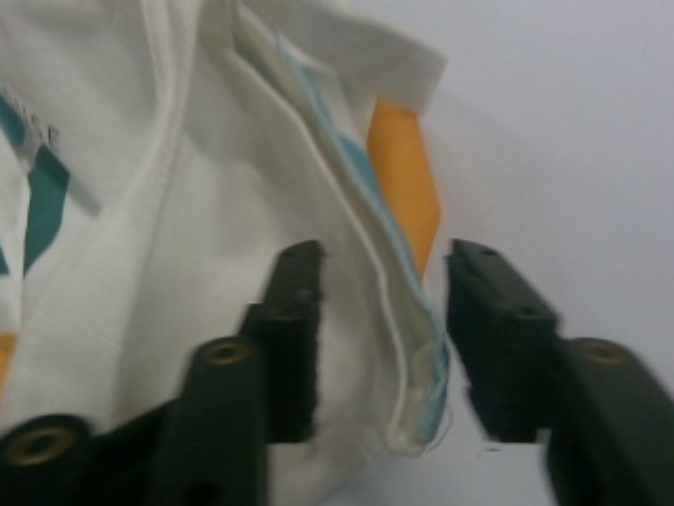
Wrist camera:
| the spot at pixel x=456, y=30 behind the spot at pixel x=622, y=123 (depth) | 0.046 metres. |
